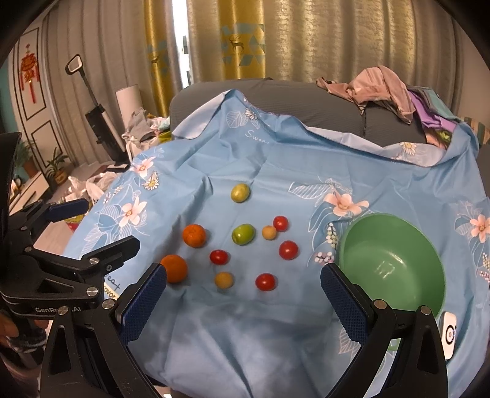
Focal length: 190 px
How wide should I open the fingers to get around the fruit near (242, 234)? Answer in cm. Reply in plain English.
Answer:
The fruit near (242, 234) is approximately 4.3 cm in width.
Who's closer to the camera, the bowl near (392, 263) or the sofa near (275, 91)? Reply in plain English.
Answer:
Of the sofa near (275, 91) and the bowl near (392, 263), the one nearer the lens is the bowl.
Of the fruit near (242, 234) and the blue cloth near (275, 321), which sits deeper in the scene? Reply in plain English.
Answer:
Between the fruit near (242, 234) and the blue cloth near (275, 321), the object deeper in the scene is the fruit.
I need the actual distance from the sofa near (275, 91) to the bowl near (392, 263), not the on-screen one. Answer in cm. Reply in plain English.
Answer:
The segment joining the sofa near (275, 91) and the bowl near (392, 263) has a length of 61.6 cm.
